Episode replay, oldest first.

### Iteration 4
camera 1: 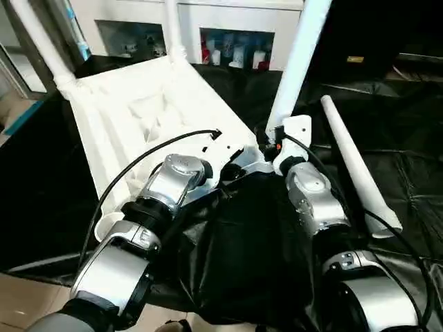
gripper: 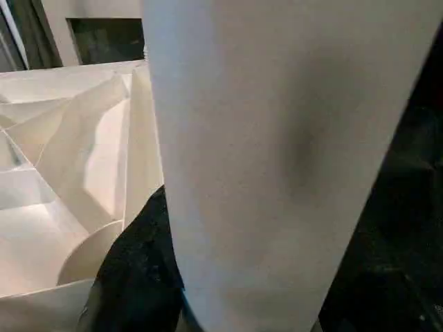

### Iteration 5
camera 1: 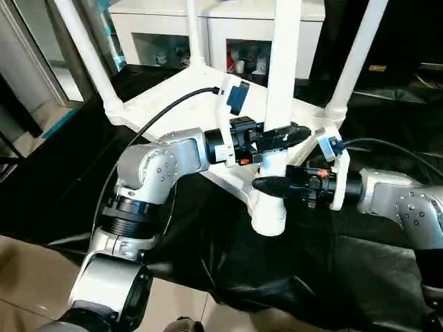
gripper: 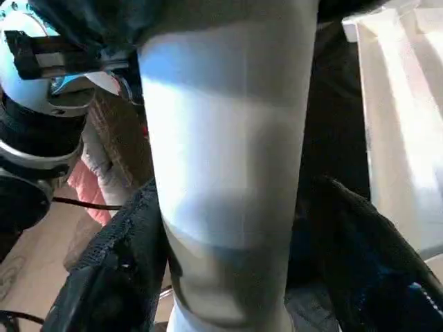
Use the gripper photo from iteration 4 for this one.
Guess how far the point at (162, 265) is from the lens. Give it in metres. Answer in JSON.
{"value_m": 0.07}
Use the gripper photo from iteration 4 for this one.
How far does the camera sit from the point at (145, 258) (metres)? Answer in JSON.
{"value_m": 0.06}
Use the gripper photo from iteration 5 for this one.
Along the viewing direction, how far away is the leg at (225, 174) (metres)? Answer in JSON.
{"value_m": 0.07}
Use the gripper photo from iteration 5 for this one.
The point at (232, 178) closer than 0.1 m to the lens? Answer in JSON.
{"value": true}
